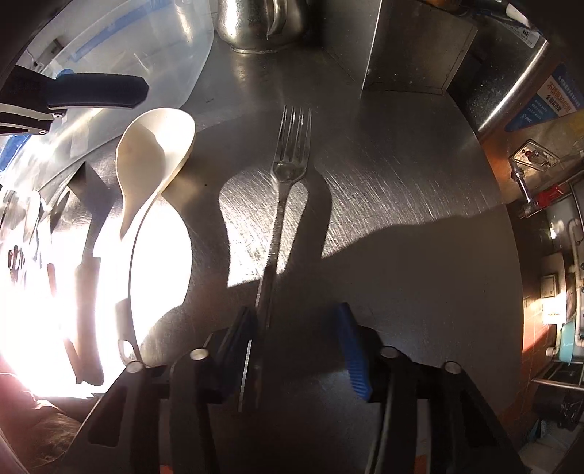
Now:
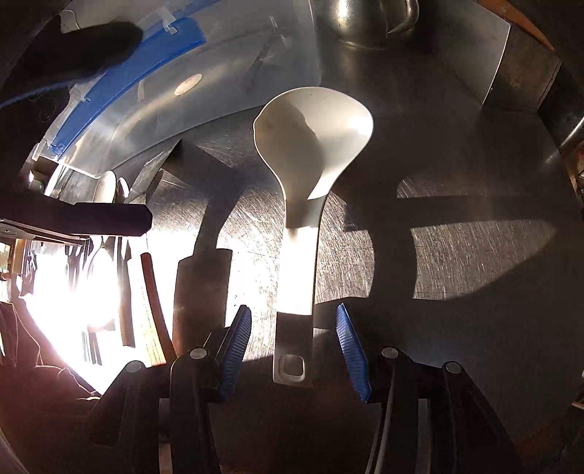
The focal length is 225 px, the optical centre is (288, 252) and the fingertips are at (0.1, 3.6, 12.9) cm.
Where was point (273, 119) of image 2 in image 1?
[132, 142]
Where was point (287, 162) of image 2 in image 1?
[137, 178]
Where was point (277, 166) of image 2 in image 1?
[128, 183]
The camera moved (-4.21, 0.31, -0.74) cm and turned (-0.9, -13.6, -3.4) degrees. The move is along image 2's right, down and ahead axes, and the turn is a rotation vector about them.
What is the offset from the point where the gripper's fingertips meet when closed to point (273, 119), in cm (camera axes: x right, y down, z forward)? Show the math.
Same point in image 1: (132, 142)
Lens distortion: too large to triangulate
Estimated depth ≈ 12.8 cm
Right of the camera ≈ -1.0 cm
Down from the camera ≈ -8.8 cm
Offset = (right, down, depth) - fingertips = (-1.0, -8.8, 12.8) - (0.1, 3.6, 12.9) = (-1.1, -12.4, -0.1) cm
Would closing now pinch that exact spot? no
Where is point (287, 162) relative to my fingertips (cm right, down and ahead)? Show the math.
Same point in image 1: (137, 178)
Lens distortion: too large to triangulate
Estimated depth ≈ 13.2 cm
Right of the camera ≈ 0.0 cm
Down from the camera ≈ -5.6 cm
Offset = (right, down, depth) - fingertips = (0.0, -5.6, 13.2) - (0.1, 3.6, 12.9) = (-0.1, -9.2, 0.3) cm
Would closing now pinch that exact spot? no
